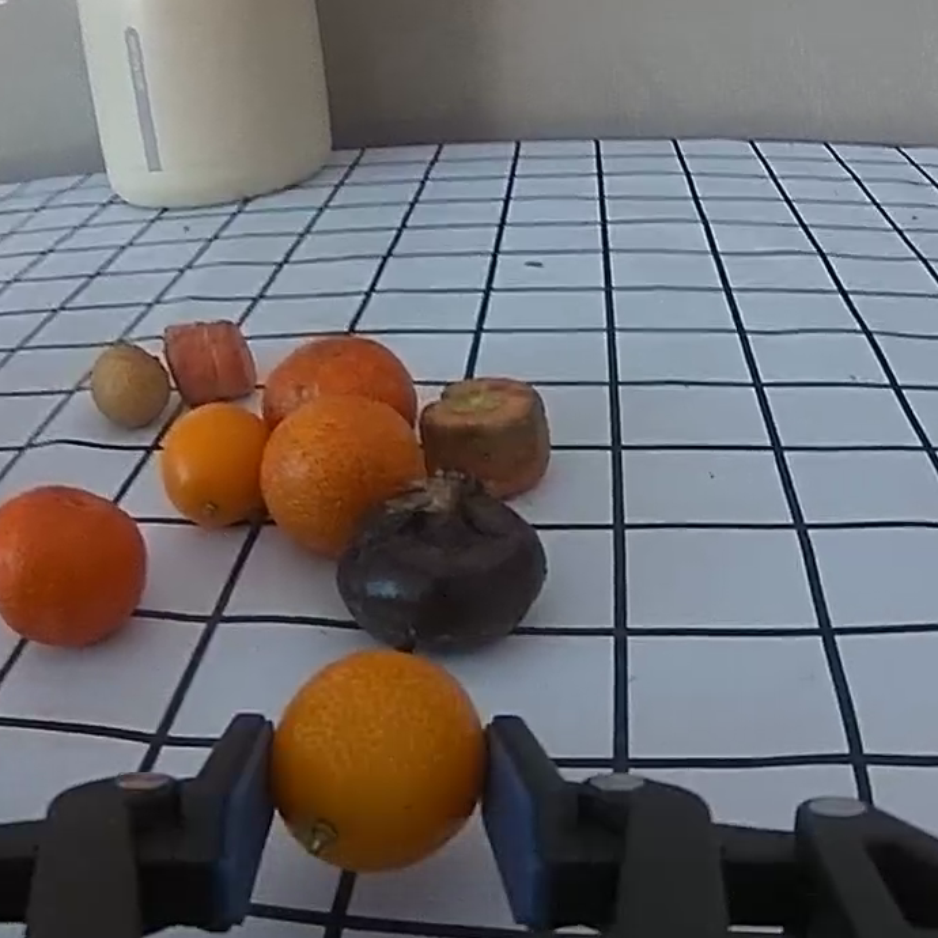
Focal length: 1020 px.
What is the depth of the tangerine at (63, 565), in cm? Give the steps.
True size: about 3.7 cm
Edges: (63, 487), (63, 646)
Apparent size = 646 - 487 = 159 px
Distance from the camera = focal length * true size / apparent size = 1020 * 3.7 / 159 = 23.7 cm
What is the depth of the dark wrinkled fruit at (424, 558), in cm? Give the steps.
True size: about 4.1 cm
Edges: (368, 516), (514, 626)
Apparent size = sqrt((514 - 368)^2 + (626 - 516)^2) = 183 px
Distance from the camera = focal length * true size / apparent size = 1020 * 4.1 / 183 = 22.9 cm
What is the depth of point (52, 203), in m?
0.597
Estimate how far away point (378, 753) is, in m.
0.123
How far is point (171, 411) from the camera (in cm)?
33.9
